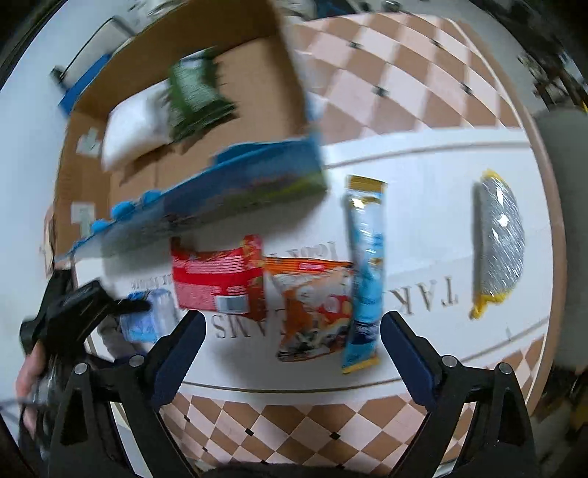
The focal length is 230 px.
1. How far is the white tabletop at (x=422, y=220) from me, looking through this camera? I need it in cm.
18.7 cm
2. From the white tabletop at (x=422, y=220), how far is the spot at (x=312, y=64)? I need it in cm.
21.4 cm
3. Camera-to-spot at (x=160, y=349) range? I need it in cm.
7.0 cm
